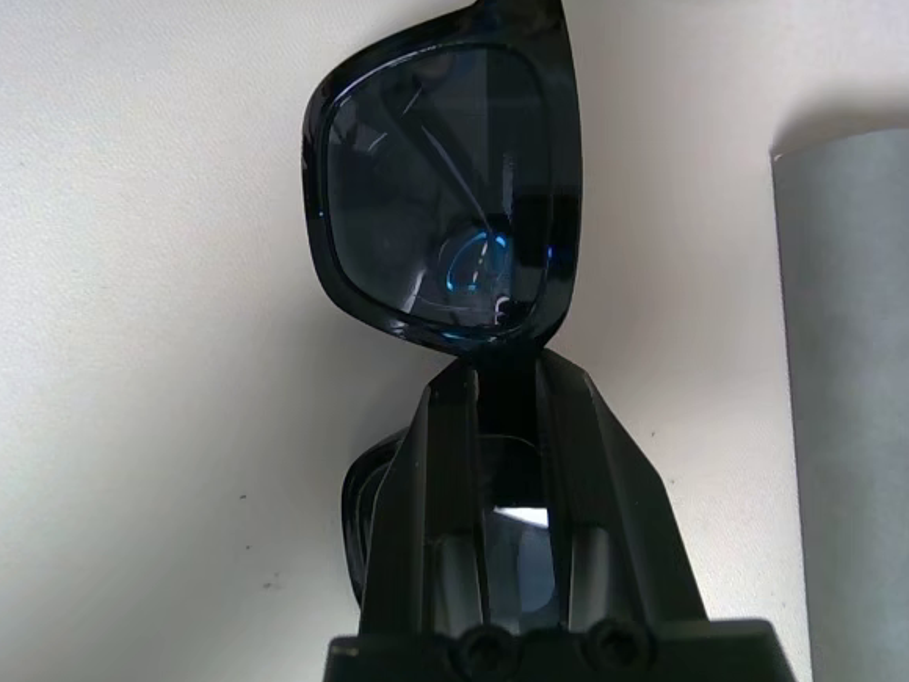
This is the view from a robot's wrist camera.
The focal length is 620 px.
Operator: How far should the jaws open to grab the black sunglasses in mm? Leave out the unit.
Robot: 54
